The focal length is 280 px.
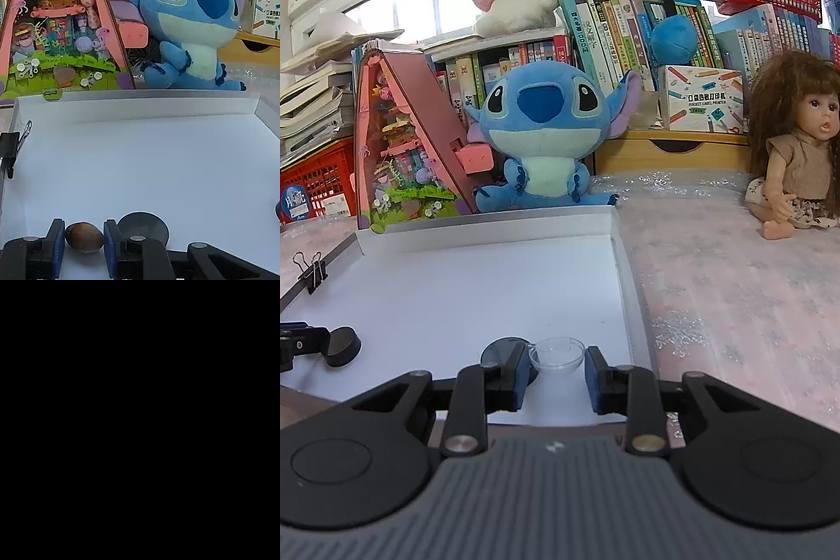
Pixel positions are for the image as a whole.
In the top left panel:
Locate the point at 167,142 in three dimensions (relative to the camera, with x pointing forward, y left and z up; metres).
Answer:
(0.278, -0.027, -0.002)

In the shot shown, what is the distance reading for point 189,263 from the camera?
92mm

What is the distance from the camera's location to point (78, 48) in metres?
0.317

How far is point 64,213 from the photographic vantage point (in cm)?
18.4

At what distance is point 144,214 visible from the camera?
17.8cm

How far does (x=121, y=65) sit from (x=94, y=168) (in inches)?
6.27

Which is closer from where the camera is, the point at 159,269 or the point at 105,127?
the point at 159,269

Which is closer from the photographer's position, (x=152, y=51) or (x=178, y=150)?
(x=178, y=150)

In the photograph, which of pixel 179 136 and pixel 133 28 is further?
pixel 133 28

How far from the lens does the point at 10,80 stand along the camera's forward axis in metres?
0.306

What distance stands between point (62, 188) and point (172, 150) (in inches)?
4.39

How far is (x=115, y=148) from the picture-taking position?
0.258 m

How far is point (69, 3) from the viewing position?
294 mm

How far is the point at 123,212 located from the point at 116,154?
0.226 feet

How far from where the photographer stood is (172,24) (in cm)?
33.1

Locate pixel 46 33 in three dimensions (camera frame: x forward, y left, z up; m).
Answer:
(0.302, 0.105, 0.129)

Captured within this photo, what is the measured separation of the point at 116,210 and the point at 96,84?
0.193 m
